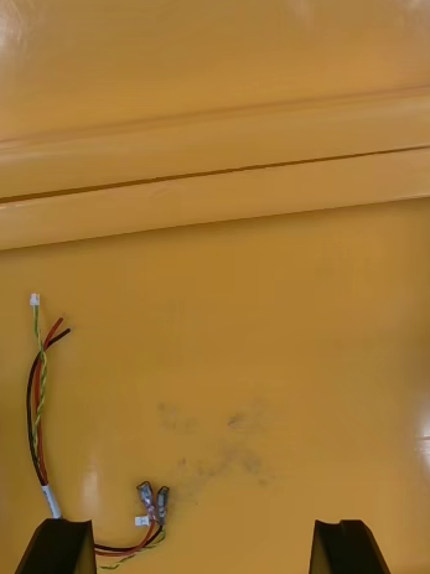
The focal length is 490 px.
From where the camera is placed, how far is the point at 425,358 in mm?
244

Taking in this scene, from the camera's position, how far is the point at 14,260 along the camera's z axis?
0.23m

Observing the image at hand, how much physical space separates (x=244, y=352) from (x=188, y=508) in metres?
0.10

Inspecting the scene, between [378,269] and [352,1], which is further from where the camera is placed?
[378,269]

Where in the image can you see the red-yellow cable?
(39, 422)

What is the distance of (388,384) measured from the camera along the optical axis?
24.8 cm

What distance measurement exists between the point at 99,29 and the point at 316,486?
247mm

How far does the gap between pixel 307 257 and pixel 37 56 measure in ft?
0.47

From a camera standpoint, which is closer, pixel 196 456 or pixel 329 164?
pixel 329 164

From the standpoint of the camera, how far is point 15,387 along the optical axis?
0.809 feet

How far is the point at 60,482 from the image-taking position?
26.4 centimetres

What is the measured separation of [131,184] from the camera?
0.511ft

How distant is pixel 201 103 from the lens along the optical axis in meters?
0.21

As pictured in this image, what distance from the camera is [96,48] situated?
7.88 inches

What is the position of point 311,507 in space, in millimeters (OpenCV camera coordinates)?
(54, 123, 271)

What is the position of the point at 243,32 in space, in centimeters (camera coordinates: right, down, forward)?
(1.1, -10.3, 19.9)

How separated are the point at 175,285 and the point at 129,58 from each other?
99mm

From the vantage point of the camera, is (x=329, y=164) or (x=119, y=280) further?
(x=119, y=280)
